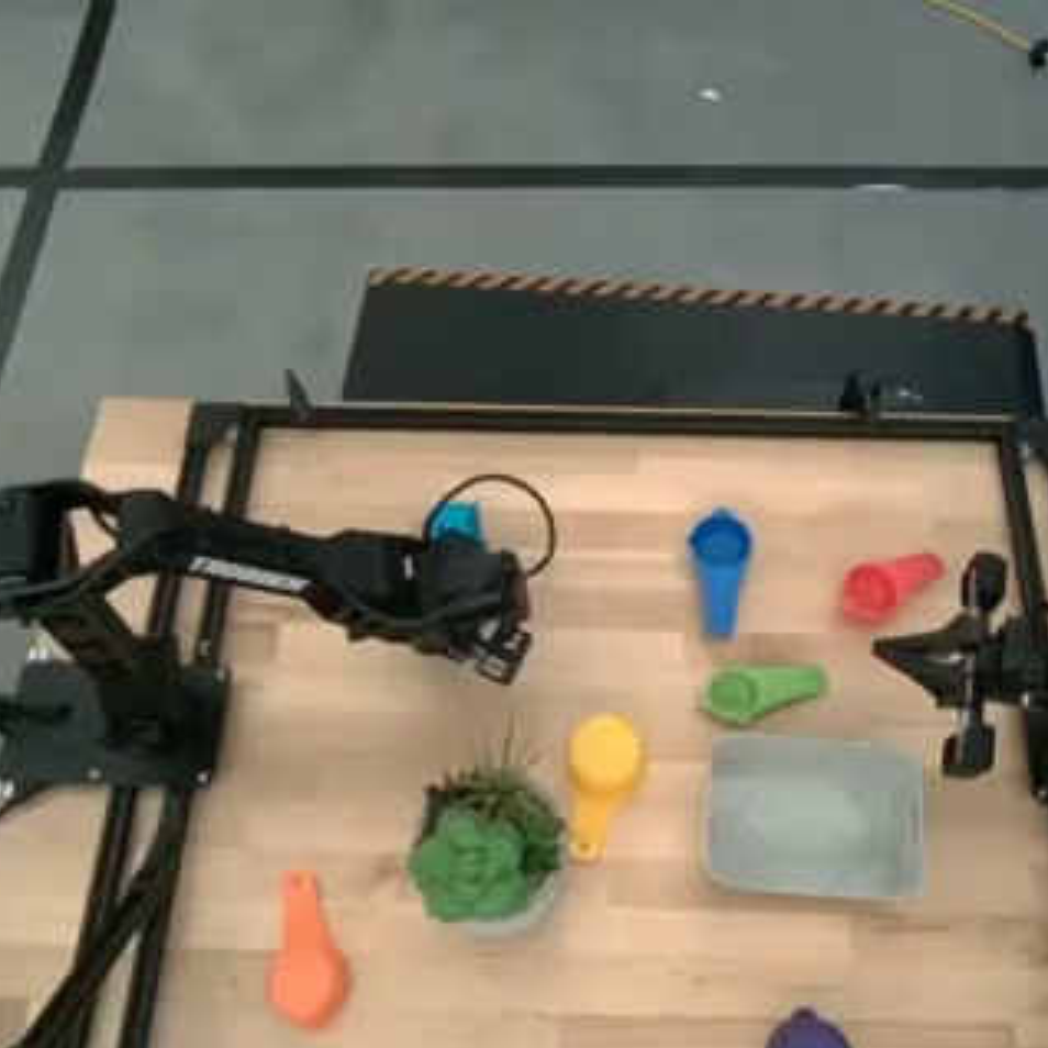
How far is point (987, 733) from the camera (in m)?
0.838
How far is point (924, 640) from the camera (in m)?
0.882
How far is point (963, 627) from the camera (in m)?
0.869
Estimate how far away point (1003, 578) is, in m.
0.882
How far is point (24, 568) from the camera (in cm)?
67.7
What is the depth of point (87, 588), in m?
0.694
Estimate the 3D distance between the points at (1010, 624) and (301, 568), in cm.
54.4
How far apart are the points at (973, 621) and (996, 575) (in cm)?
4.4
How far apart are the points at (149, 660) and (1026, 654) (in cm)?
72.4
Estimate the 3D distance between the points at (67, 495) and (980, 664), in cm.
70.8
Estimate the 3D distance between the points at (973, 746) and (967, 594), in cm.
15.8
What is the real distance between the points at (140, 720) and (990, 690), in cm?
72.6
